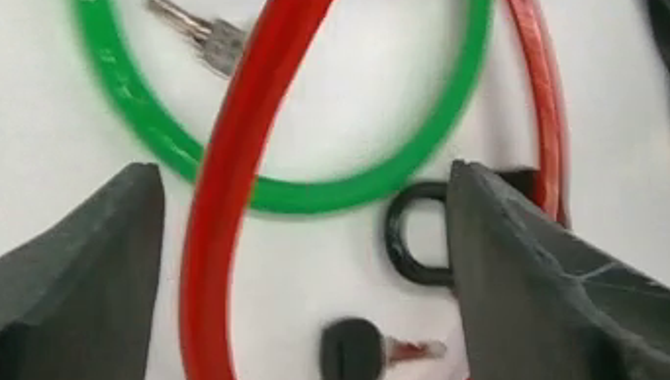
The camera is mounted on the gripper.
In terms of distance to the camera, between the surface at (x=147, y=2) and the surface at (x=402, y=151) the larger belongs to the surface at (x=402, y=151).
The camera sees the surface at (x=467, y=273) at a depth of 13.5 cm.
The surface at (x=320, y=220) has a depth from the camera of 31.9 cm.
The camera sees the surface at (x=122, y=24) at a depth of 27.6 cm.
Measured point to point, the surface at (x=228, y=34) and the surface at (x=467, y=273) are 18.6 cm apart.
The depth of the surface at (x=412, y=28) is 36.3 cm.
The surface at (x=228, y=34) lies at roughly 29.8 cm from the camera.
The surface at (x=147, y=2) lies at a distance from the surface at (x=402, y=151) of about 11.4 cm.
